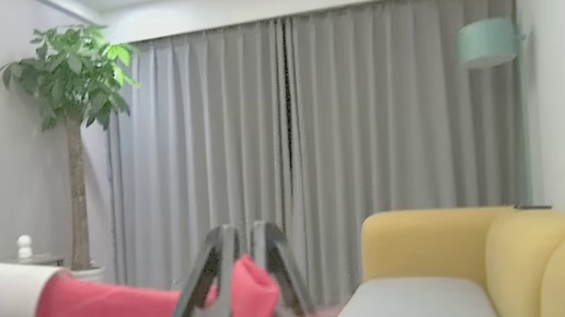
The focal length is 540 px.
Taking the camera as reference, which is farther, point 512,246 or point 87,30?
point 87,30

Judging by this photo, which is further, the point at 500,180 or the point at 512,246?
the point at 500,180

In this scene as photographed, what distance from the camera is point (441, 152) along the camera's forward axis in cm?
356.9

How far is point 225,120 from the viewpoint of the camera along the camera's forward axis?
3.97 meters

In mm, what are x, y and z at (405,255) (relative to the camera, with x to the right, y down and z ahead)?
(608, 485, 2712)

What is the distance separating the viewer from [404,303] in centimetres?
204.7

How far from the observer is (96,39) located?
11.457 feet

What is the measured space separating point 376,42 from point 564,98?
5.046 feet

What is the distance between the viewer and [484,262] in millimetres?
2566

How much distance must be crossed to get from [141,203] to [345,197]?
1565mm

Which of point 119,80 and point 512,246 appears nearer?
point 512,246

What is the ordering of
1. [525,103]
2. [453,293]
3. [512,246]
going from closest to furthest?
[512,246] → [453,293] → [525,103]

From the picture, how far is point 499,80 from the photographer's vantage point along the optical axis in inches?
138.84

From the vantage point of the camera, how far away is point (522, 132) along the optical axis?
11.381 ft

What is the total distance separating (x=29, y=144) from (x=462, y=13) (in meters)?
2.90

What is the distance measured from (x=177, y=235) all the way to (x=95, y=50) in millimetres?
1451

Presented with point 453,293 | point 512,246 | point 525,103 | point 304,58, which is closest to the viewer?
point 512,246

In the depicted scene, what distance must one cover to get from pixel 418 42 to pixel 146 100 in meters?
2.02

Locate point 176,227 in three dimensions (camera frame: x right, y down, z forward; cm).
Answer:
(-80.3, 52.6, 400.3)

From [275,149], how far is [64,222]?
1.56 m

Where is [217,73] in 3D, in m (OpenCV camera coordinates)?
(-0.488, -0.624, 4.011)

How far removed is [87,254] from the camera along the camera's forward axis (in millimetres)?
3446

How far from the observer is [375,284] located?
8.195ft
